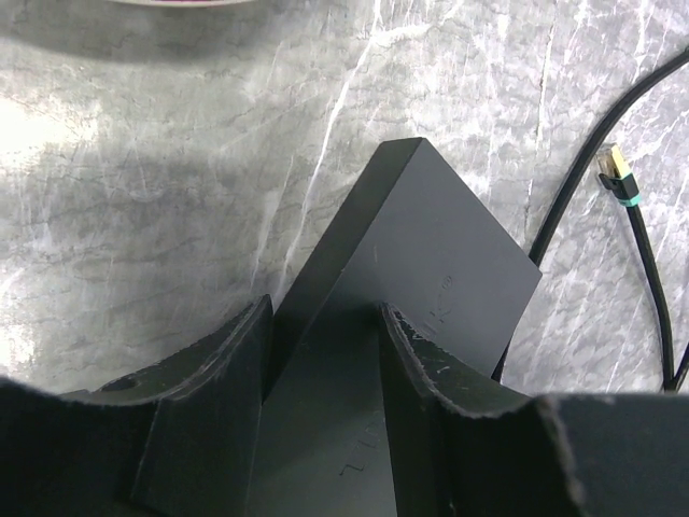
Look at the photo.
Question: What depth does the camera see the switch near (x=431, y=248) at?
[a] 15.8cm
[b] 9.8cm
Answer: a

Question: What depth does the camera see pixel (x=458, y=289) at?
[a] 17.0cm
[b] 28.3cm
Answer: a

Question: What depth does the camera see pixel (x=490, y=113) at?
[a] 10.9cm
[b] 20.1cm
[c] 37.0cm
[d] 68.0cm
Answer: b

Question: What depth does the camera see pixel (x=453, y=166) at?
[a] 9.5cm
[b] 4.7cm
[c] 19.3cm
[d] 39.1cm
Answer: c

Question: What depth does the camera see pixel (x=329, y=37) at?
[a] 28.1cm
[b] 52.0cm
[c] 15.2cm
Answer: c

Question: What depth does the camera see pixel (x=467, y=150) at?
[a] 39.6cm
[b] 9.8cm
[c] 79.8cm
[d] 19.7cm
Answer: d

